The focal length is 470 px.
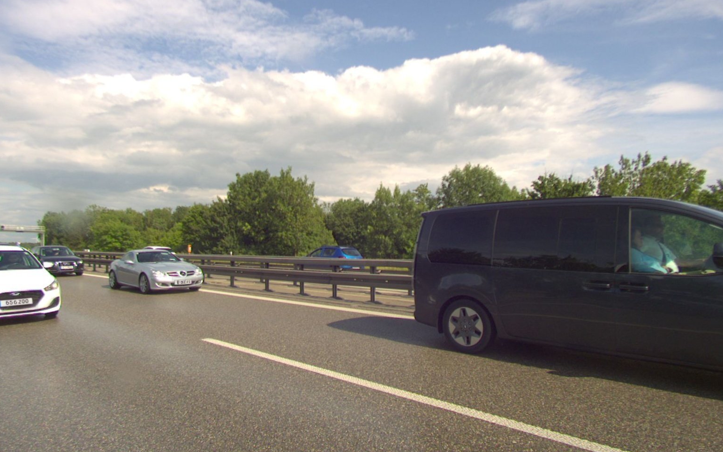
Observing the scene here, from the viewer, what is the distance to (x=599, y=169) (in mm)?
33485

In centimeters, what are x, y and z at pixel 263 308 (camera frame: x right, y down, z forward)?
(-224, 183, 1049)

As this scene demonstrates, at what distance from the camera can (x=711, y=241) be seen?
15.3 feet

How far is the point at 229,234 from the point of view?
202ft

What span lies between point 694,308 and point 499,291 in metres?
1.92

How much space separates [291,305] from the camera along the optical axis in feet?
35.4

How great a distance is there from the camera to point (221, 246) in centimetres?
6021

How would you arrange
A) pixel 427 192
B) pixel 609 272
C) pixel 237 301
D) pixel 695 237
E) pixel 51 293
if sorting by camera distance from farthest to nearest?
pixel 427 192
pixel 237 301
pixel 51 293
pixel 609 272
pixel 695 237

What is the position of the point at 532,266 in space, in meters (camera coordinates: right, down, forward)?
(1.98, 0.45, 5.60)

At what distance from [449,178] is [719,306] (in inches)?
1561

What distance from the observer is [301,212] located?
56643 mm

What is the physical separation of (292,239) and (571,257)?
4990 cm

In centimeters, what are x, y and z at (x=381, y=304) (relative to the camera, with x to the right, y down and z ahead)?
(48, 184, 1135)

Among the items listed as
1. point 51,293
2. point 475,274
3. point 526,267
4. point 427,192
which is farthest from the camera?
point 427,192

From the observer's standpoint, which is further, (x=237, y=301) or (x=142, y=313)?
(x=237, y=301)

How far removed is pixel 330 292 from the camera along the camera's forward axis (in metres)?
14.7

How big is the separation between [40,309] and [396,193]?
36.6m

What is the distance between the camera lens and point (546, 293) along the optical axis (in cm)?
552

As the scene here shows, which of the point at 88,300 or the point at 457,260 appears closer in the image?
the point at 457,260

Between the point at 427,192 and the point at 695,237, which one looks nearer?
the point at 695,237

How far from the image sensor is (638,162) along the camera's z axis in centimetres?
3208

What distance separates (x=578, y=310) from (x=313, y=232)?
5179 centimetres

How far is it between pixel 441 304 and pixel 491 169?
133 feet
